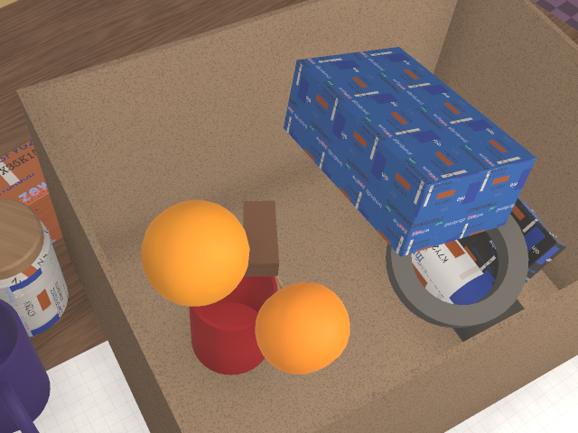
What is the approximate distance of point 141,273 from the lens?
0.67 metres

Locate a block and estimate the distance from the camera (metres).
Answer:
(261, 238), 0.581 metres

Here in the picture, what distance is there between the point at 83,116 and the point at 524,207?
356 mm

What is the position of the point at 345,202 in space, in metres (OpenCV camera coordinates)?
(0.057, -0.014, 0.738)

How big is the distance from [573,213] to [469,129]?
0.580 ft

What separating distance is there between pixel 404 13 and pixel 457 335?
292 millimetres

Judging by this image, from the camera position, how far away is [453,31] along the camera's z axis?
27.30 inches

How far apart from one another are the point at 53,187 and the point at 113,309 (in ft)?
0.38

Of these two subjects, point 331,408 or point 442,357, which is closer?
point 442,357

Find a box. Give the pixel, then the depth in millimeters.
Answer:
[405,147], 493 millimeters

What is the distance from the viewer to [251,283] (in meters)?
0.62

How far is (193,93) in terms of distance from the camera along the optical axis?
0.59 meters

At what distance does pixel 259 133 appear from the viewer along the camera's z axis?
67.4 centimetres

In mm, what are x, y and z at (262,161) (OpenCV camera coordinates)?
(-26, -53, 712)

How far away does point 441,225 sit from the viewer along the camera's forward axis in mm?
502

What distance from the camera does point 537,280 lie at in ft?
2.31

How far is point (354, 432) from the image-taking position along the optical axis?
43.2 cm

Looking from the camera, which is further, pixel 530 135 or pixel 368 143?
pixel 530 135

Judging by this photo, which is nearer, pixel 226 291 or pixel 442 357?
pixel 442 357
